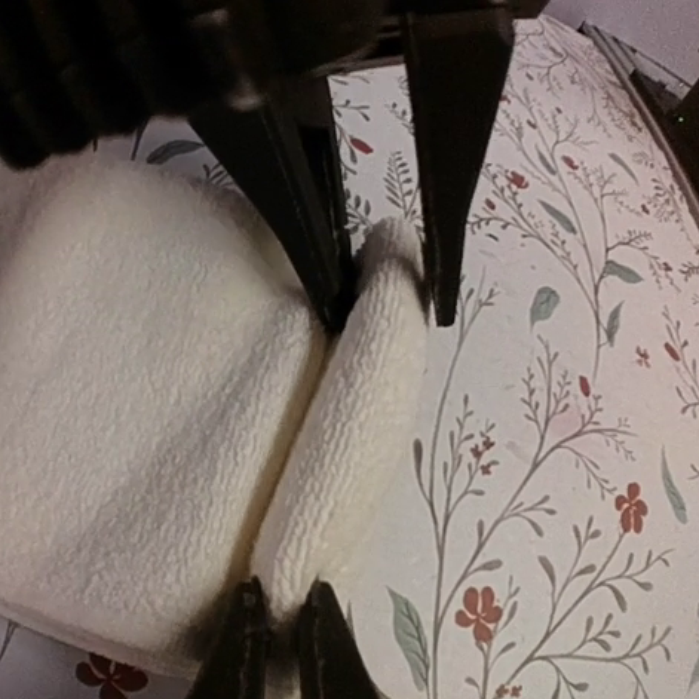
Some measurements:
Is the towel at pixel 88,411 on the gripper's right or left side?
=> Left.
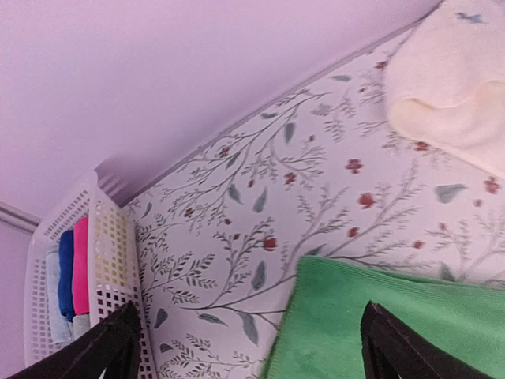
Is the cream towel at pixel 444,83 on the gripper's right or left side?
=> Right.
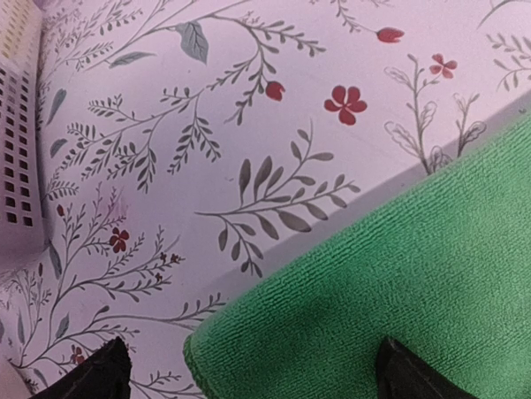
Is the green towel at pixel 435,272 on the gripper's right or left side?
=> Right.
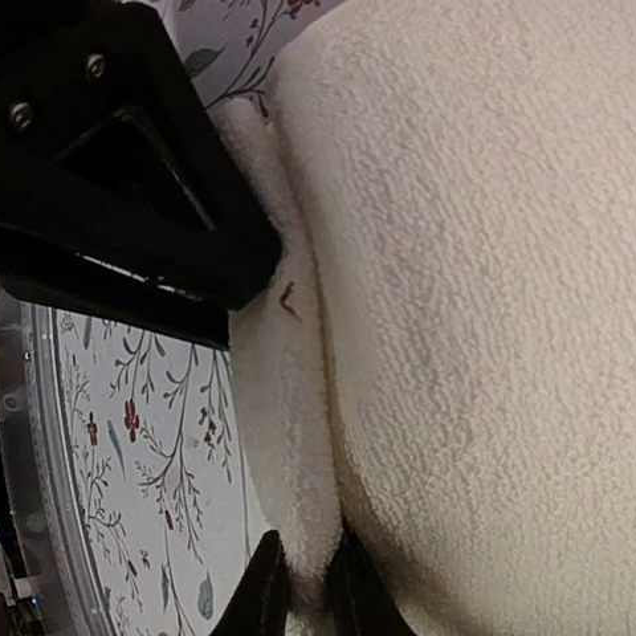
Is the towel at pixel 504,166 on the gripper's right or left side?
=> Right.
